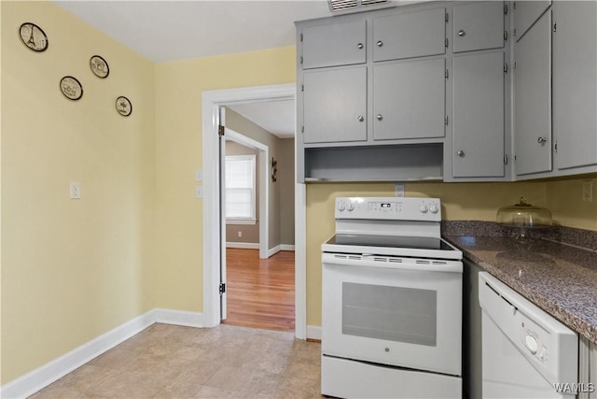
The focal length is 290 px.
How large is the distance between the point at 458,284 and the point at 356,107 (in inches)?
49.4

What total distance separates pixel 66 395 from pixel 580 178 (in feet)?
10.4

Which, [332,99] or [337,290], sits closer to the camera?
[337,290]

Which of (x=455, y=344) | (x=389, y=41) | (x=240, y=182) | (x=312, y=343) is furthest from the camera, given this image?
(x=240, y=182)

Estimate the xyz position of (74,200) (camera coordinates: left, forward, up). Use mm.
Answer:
(1546, 2006, -6)

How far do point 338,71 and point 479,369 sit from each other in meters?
1.91

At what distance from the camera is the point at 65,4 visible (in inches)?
74.0

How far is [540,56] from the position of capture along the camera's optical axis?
4.82 ft

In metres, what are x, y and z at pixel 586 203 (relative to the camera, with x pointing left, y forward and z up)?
(-1.58, 1.60, -0.02)

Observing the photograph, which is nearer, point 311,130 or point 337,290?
point 337,290

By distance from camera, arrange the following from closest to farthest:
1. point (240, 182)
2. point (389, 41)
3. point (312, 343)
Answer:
point (389, 41), point (312, 343), point (240, 182)

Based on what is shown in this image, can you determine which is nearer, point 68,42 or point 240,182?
point 68,42

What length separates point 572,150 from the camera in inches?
49.5

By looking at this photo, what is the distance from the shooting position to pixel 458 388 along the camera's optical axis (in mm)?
1511

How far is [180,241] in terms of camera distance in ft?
8.81

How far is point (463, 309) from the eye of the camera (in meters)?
1.66

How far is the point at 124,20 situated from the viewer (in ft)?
6.75

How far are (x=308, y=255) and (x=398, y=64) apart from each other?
1.55m

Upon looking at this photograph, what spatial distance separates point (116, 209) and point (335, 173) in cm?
180

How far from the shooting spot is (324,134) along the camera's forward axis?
2.06m

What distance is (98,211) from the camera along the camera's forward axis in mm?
2193

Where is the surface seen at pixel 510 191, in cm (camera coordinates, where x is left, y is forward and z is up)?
(-149, 205, 6)

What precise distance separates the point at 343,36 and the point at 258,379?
7.69ft
